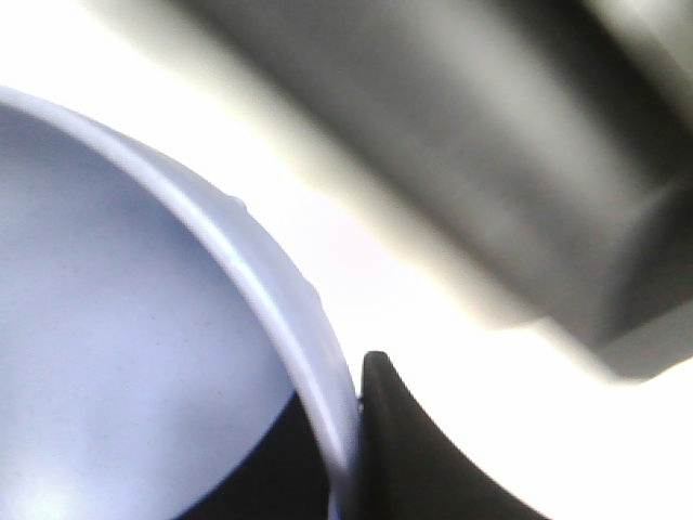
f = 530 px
Q1. Which is nearer to us in this shot, the surface at column 135, row 379 or the surface at column 445, row 340?
A1. The nearer one is the surface at column 135, row 379.

Q2. The surface at column 317, row 94: more than 130 millimeters from the lens or not? Return a boolean.
A2. true

Q3. Tell me the distance from the viewpoint to the surface at column 208, row 114. Measure in millimetres. A rough figure will do.
A3. Close to 317 millimeters.

Q4. Which of the two, the surface at column 641, row 40 or the surface at column 38, row 24, is further from the camera?
A4. The surface at column 38, row 24, I'd say.

Q5. How far does the camera sit from the surface at column 226, row 393 in millimetres? A rough figure will do.
A5. Around 142 millimeters.

